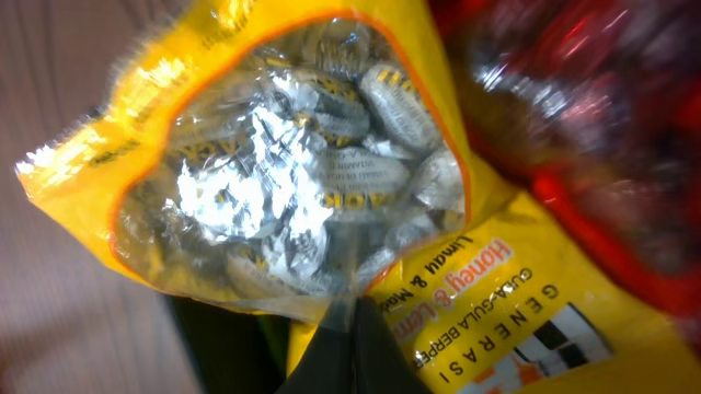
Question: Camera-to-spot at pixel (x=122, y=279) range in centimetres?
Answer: 20.5 centimeters

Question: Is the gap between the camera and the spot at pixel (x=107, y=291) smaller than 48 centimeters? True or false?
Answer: true

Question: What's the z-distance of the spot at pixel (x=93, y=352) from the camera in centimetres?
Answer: 21.3 centimeters

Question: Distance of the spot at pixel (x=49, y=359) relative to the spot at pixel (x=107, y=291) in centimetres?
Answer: 6.8 centimeters

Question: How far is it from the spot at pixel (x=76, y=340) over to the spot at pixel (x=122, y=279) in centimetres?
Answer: 5.5 centimeters

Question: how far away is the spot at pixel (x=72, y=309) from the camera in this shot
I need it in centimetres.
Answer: 21.6 centimeters

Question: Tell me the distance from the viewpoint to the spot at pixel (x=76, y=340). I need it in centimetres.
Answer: 21.6 centimeters

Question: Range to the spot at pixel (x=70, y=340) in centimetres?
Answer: 21.7 centimeters

